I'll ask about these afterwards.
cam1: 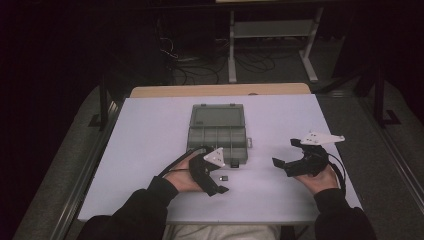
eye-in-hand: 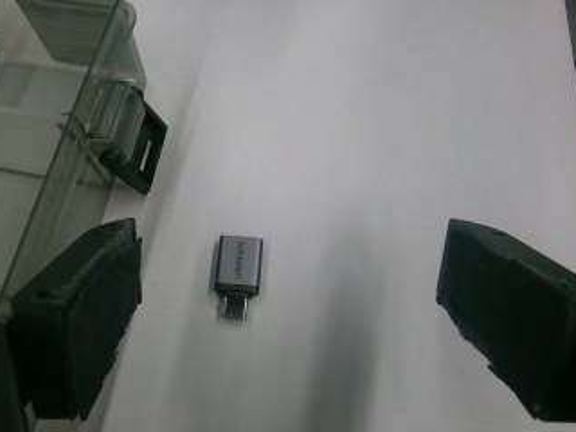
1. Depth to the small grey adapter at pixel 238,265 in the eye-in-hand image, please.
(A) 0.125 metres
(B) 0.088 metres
(A) 0.125 metres
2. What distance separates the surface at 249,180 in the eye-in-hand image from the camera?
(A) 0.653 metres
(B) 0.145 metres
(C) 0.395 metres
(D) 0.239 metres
(B) 0.145 metres
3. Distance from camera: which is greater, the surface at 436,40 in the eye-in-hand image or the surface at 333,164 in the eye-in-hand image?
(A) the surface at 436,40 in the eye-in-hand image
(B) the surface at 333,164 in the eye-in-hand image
(A) the surface at 436,40 in the eye-in-hand image
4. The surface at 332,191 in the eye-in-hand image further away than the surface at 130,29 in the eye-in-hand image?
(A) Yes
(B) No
(A) Yes
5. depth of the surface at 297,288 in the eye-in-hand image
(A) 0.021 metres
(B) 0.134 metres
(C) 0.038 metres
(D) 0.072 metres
(B) 0.134 metres
